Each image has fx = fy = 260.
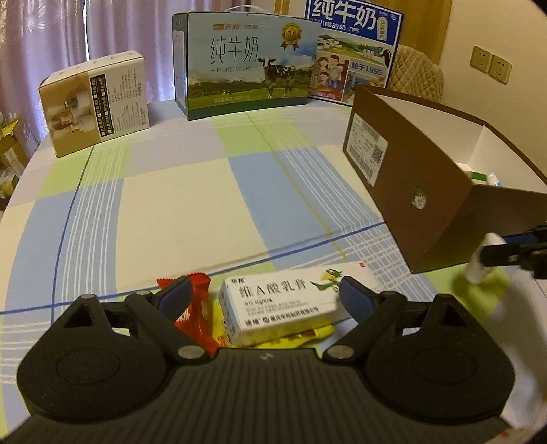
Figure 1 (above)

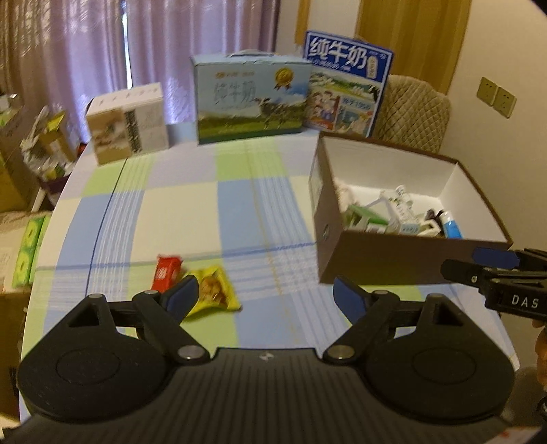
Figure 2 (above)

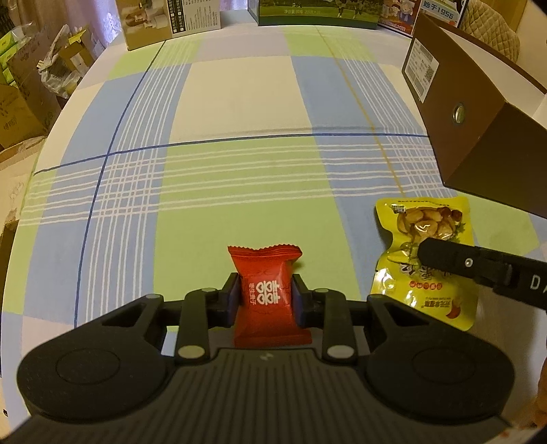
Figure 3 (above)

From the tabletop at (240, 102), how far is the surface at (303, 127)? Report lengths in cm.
7.9

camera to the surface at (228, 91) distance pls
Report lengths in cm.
27.7

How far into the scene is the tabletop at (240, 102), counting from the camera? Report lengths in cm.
26.6

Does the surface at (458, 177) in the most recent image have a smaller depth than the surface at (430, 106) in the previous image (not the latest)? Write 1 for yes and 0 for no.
1

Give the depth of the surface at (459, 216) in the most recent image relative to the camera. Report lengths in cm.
14.8

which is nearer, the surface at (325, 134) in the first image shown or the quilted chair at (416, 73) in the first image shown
surface at (325, 134) in the first image shown

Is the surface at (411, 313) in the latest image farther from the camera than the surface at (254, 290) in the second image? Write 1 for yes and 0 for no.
0

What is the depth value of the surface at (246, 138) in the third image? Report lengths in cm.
23.9

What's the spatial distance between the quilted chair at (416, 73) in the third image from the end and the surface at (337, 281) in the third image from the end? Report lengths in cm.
83.8

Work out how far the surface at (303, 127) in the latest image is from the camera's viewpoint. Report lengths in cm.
24.9

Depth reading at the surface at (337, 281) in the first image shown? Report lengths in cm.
18.4

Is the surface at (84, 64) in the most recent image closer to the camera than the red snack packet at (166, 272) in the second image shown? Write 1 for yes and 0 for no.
0

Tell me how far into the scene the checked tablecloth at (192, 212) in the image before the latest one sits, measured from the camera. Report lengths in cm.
43.4

